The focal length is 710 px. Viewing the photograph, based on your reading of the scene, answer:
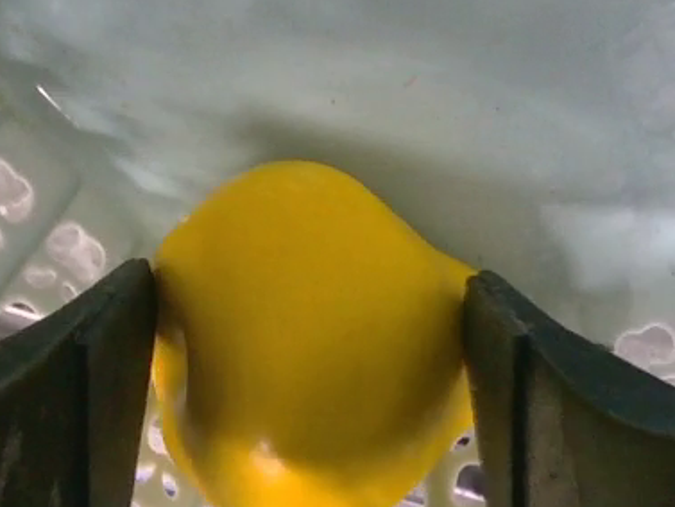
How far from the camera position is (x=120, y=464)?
0.372ft

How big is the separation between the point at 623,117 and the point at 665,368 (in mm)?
56

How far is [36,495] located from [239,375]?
4.8cm

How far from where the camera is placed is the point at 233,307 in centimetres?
13.0

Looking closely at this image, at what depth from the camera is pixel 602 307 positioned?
17.3cm

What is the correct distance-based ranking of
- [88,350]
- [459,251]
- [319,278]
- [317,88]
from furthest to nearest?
[459,251] > [317,88] > [319,278] > [88,350]

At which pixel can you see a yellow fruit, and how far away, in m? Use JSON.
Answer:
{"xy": [298, 380], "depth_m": 0.126}

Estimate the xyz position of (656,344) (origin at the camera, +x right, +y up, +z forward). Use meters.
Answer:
(0.073, -0.021, 0.160)

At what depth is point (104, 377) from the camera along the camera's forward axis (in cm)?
10.4

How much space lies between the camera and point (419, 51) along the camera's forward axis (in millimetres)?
142

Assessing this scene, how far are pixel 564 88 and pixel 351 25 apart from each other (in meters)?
0.046

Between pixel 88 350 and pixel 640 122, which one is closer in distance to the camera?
pixel 88 350

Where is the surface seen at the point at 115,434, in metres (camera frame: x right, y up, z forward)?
(-0.034, -0.027, 0.110)

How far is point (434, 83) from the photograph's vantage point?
5.78 inches

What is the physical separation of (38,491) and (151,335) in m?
0.048

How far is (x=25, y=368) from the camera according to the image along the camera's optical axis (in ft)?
0.299

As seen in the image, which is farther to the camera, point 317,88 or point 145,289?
point 317,88

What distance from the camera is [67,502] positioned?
0.092m
